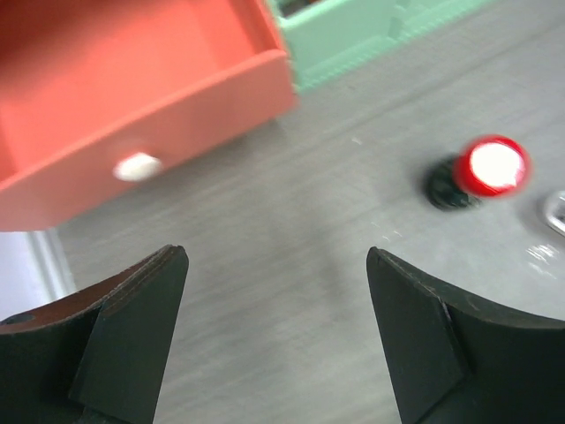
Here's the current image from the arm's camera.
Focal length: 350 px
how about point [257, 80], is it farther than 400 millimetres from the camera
No
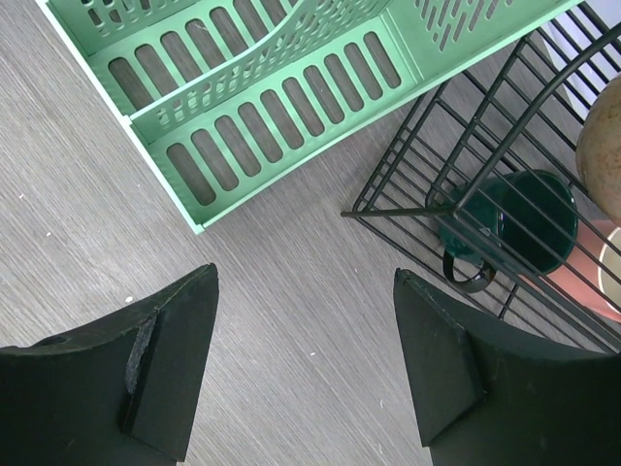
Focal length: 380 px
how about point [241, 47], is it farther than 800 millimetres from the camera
No
